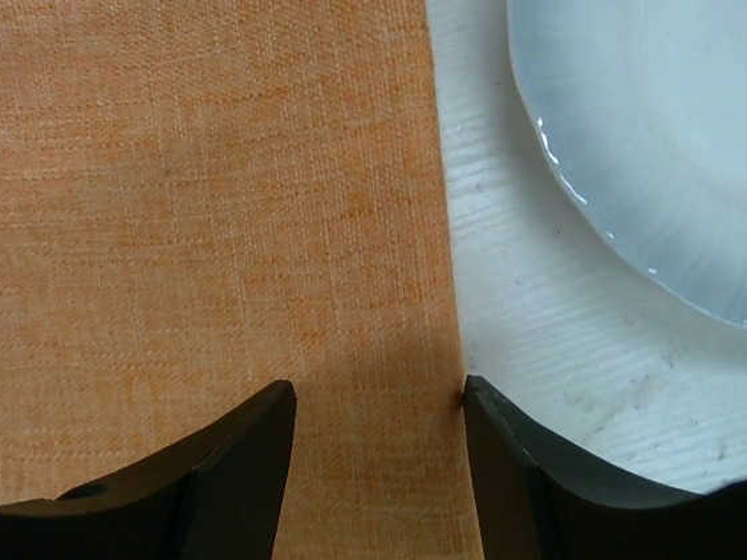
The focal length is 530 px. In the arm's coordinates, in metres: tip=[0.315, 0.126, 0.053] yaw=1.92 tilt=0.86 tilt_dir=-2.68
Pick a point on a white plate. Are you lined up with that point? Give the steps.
White plate: pixel (673, 109)
Spot straight below the gripper: (386, 383)
Error right in the image: about 0.089 m
Error up in the image: about 0.084 m
Image right, in the arm's axes = (cos(yaw), sin(yaw)) = (cos(1.92), sin(1.92)) = (-0.342, 0.940)
Image up, in the arm's axes = (-sin(yaw), cos(yaw)) = (-0.940, -0.342)
Move = error right * image right + error up * image up = 0.089 * (-0.342, 0.940) + 0.084 * (-0.940, -0.342) = (-0.109, 0.055) m
Goal = tip + move = (0.315, 0.126) + (-0.109, 0.055) = (0.206, 0.181) m
Distance to move = sqrt((-0.109)^2 + 0.055^2) = 0.122 m
Lined up (within 0.02 m)? 0.122 >= 0.02, so no
